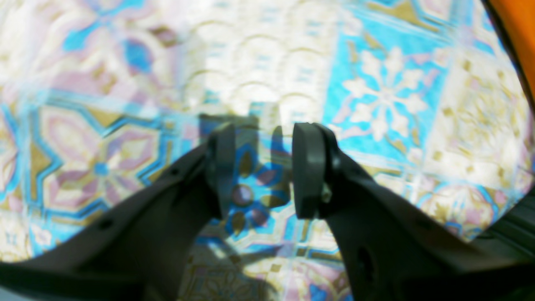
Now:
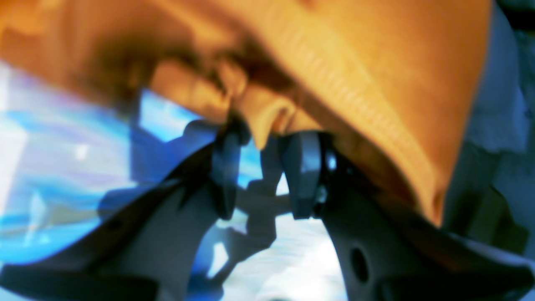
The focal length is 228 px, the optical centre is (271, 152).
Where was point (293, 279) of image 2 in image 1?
[476, 156]
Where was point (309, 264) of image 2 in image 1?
[490, 151]
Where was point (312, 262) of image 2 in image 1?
[492, 152]
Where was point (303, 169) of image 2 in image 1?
moved
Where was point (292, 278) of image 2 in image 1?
[476, 155]
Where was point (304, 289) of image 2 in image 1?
[479, 170]
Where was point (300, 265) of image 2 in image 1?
[484, 148]
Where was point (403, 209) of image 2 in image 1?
on the gripper
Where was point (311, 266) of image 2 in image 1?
[490, 154]
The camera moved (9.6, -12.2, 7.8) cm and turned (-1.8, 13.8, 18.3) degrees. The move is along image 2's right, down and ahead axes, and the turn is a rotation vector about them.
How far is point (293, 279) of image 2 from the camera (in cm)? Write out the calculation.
Match in image 1: (476, 156)
Lens distortion: small
Without the rotation = (476, 156) rotated by (1.8, -13.8, -18.3) degrees = (386, 102)
Shift in y = 102 - 279 = -177 px
Pixels from centre = 102 - 152 = -50 px
Depth = (focal length * move down - pixels from centre * move ahead) / shift = (228 * (-12.2) - (-50) * 7.8) / (-177) = (-2781.6 - (-390)) / (-177) = -2391.6 / (-177) = 13.5 cm
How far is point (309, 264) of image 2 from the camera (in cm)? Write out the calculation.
Match in image 1: (490, 151)
Lens distortion: small
Without the rotation = (490, 151) rotated by (1.8, -13.8, -18.3) degrees = (394, 95)
Shift in y = 95 - 264 = -169 px
Pixels from centre = 95 - 152 = -57 px
Depth = (focal length * move down - pixels from centre * move ahead) / shift = (228 * (-12.2) - (-57) * 7.8) / (-169) = (-2781.6 - (-444.6)) / (-169) = -2337 / (-169) = 13.8 cm
